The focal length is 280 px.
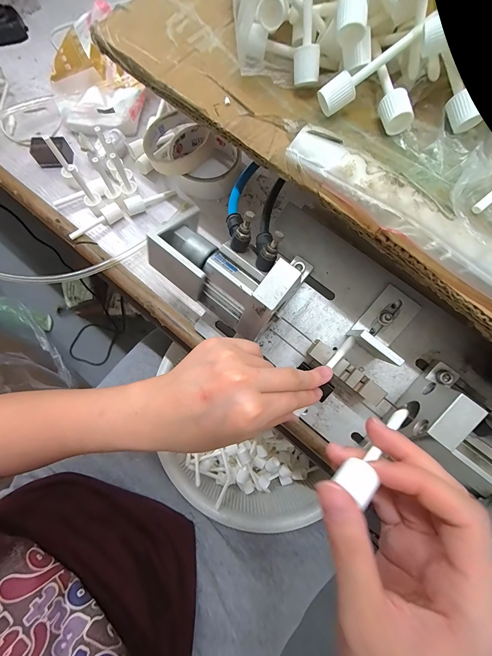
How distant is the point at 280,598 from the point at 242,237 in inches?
17.60

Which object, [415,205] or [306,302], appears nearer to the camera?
[415,205]

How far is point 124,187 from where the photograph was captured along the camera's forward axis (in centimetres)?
33.3

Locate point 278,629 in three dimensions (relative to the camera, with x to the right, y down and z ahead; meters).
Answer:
(0.042, 0.388, 0.360)

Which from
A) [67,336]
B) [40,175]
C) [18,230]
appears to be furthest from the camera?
[18,230]

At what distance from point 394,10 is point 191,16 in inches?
6.50

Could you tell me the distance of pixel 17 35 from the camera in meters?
0.405

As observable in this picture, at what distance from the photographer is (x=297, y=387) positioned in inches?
8.00

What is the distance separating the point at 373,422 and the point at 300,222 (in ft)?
0.641

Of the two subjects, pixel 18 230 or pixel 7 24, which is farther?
pixel 18 230

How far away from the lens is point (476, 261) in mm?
168

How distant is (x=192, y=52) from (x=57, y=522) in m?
0.456

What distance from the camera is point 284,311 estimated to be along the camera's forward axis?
277 mm

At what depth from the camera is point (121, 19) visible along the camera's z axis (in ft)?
0.785

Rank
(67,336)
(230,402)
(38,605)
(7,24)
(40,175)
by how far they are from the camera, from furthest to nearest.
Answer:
(67,336) > (7,24) > (40,175) > (38,605) > (230,402)

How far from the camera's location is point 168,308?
30.6 cm

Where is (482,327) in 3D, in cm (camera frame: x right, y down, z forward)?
(15.4, 0.0, 18.2)

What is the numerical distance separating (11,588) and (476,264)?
0.377 m

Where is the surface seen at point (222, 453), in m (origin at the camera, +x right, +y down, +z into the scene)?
(-0.040, 0.212, 0.472)

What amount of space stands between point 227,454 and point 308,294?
1.087ft

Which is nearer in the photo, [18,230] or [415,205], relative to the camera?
[415,205]

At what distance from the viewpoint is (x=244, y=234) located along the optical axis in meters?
0.216

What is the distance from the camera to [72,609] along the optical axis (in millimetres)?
213
